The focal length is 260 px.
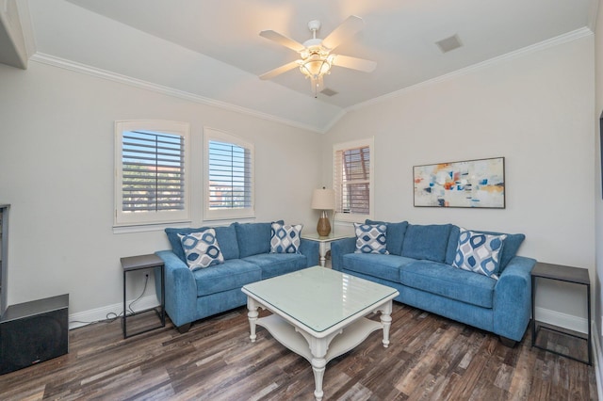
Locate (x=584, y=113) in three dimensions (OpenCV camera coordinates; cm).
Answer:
(266, -82, 247)

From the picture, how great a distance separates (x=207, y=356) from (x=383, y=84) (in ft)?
12.3

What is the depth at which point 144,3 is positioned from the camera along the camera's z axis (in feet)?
6.99

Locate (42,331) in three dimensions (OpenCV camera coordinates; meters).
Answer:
(-2.01, 1.02, 2.05)

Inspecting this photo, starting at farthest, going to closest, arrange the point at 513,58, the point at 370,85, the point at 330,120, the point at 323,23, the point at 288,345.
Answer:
the point at 330,120 > the point at 370,85 > the point at 513,58 > the point at 323,23 > the point at 288,345

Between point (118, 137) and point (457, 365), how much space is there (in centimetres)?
378

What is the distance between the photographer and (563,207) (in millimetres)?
2578

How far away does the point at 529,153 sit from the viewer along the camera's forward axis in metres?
2.78

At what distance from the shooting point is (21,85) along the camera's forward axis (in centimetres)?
234

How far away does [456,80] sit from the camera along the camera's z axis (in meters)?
3.29

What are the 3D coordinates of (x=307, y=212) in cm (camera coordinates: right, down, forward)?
(11, 21, 477)

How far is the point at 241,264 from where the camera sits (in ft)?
10.2

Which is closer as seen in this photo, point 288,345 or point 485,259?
point 288,345

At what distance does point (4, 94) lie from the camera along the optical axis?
7.47 ft

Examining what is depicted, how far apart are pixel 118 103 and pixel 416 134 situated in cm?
370

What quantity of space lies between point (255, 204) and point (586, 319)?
12.7 ft

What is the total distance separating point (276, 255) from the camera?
3.53 meters

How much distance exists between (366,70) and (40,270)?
3.47 meters

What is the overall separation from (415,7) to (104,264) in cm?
382

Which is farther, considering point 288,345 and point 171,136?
point 171,136

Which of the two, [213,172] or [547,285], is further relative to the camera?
[213,172]

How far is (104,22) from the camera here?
7.64ft

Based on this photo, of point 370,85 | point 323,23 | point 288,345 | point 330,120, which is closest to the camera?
point 288,345
